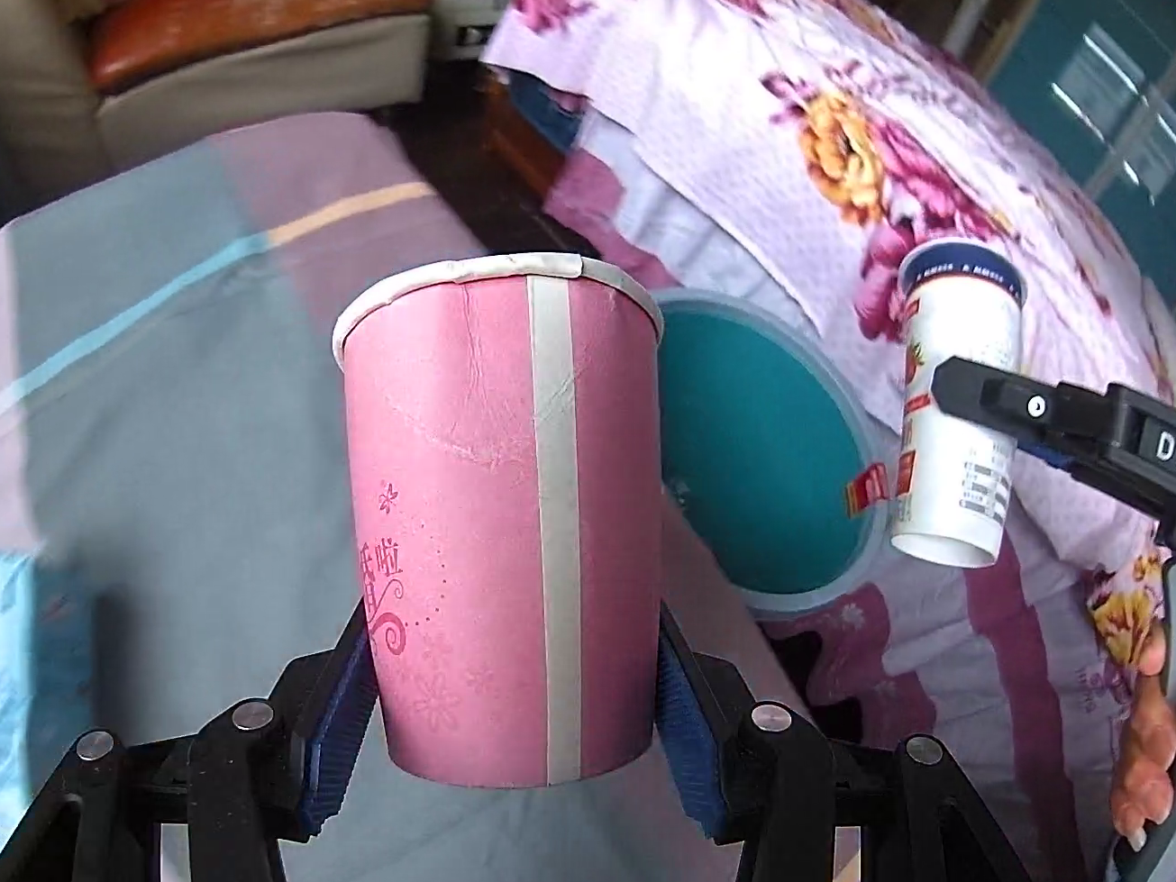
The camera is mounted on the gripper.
- Hey, how wide's the pink paper cup located at (507, 519) in cm?
- About 5.5cm, judging by the image.
- Looking at this photo, what's the depth of the ALDI cup located at (948, 427) in cm?
- It's about 13.2cm away.
- which is nearer, the bin or the pink paper cup located at (507, 519)
- Going with the pink paper cup.
